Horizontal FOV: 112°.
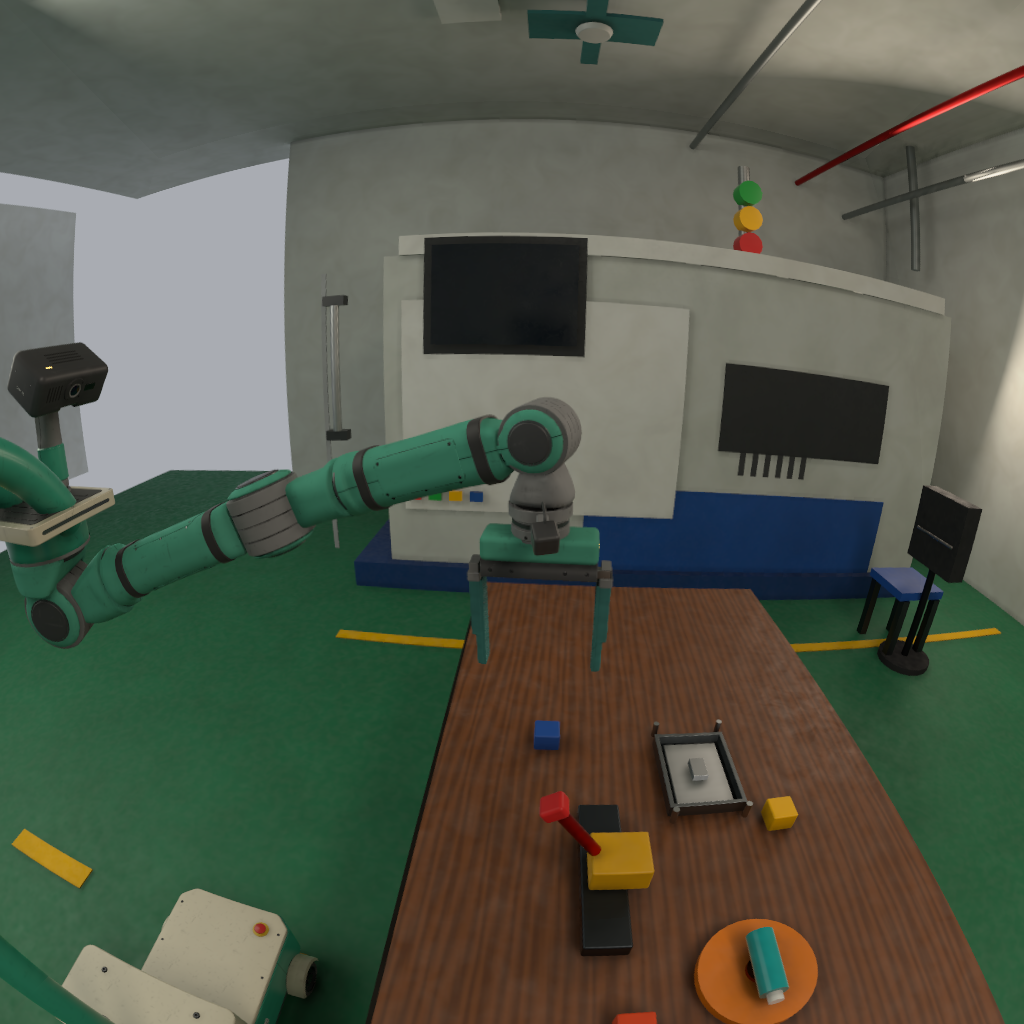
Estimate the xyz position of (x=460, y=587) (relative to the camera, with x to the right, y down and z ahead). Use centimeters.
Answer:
(-33.8, 49.5, 339.6)

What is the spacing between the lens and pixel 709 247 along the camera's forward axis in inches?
104.51

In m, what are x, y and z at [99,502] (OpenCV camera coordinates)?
(-0.620, -0.014, 0.616)

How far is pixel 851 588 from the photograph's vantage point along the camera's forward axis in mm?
3229

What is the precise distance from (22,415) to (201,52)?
18.721ft

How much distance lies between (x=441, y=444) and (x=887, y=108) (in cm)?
502.3

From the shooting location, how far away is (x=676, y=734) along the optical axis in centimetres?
95.5

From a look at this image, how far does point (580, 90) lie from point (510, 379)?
306.2cm

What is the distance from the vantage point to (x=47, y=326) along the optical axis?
203.77 inches

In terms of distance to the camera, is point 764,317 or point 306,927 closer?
point 306,927

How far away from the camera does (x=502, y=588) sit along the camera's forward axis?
1633 millimetres

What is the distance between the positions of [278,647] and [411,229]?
4.169m

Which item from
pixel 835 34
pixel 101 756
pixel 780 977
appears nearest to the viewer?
pixel 780 977

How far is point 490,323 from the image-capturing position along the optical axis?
2878 mm

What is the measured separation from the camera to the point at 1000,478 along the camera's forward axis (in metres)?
2.992

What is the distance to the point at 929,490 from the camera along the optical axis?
2285 mm

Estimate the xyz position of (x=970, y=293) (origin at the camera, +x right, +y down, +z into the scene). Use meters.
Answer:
(4.126, -1.966, 3.126)

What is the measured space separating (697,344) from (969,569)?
333.7cm

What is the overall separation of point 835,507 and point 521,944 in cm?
343.6

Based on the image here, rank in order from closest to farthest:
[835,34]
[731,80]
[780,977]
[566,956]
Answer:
[780,977] → [566,956] → [835,34] → [731,80]

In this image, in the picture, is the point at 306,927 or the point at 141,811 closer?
the point at 306,927

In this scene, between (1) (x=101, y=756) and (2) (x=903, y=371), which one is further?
(2) (x=903, y=371)

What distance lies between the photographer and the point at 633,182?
4416 mm
